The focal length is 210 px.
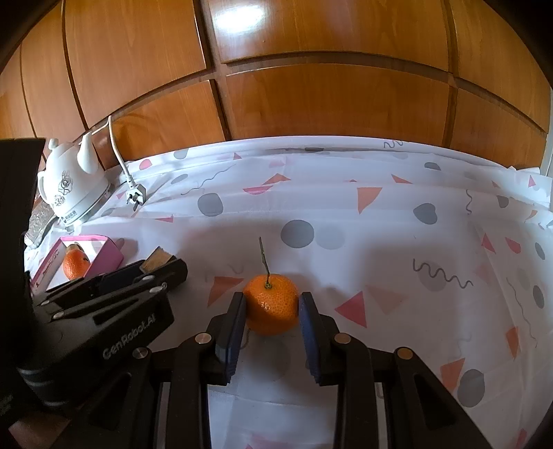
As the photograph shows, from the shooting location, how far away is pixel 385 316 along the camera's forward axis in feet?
0.418

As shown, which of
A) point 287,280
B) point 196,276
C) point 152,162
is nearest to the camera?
point 287,280

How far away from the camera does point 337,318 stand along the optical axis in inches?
5.27

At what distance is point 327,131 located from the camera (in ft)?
0.968

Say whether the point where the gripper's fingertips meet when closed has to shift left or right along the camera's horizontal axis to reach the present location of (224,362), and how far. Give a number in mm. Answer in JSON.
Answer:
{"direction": "left", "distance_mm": 19}

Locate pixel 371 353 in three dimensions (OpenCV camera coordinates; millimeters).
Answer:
(41, 47, 72)

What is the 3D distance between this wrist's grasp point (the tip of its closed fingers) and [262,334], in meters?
0.027

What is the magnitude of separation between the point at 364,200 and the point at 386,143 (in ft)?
0.506

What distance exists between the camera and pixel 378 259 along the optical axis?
16.2cm

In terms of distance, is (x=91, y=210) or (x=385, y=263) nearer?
(x=385, y=263)

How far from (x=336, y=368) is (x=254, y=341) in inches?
3.00

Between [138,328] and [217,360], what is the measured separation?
3.4 cm

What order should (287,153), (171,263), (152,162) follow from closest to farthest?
(171,263) < (287,153) < (152,162)

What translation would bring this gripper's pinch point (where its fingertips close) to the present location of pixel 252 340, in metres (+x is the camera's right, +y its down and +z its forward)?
(-0.014, 0.030, 0.002)

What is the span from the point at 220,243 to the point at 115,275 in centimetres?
10.1

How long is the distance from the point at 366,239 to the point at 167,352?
0.565ft

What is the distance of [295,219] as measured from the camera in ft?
0.669

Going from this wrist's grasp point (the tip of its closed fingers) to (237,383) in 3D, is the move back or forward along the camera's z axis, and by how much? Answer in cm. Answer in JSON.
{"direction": "back", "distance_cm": 1.9}

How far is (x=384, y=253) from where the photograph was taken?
0.540ft

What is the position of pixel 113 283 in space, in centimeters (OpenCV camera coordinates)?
(-12.2, 3.2, 12.8)

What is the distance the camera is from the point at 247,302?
0.401 feet

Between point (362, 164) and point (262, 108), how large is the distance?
0.175 meters

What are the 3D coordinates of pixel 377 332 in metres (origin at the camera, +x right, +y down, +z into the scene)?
(0.071, 0.062, 0.121)

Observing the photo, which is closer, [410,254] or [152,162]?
[410,254]

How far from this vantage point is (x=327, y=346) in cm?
7.5

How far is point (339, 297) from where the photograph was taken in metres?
0.145

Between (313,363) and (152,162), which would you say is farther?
(152,162)
